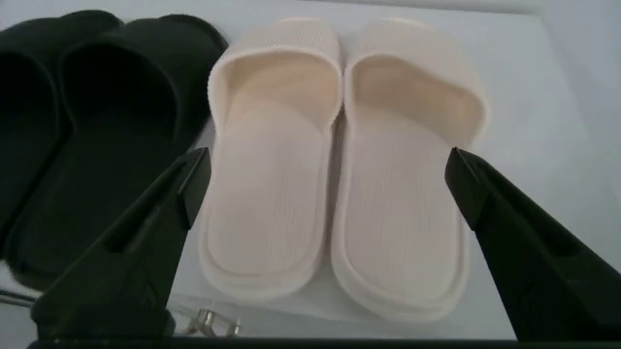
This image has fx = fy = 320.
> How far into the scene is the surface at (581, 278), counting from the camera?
Roughly 6.9cm.
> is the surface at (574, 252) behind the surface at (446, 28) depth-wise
No.
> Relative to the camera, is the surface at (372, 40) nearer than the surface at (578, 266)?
No.
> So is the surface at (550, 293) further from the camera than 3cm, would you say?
Yes.
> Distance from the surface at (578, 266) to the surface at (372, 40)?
Roughly 20.2cm.
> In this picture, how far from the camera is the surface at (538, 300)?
Roughly 7.7cm.
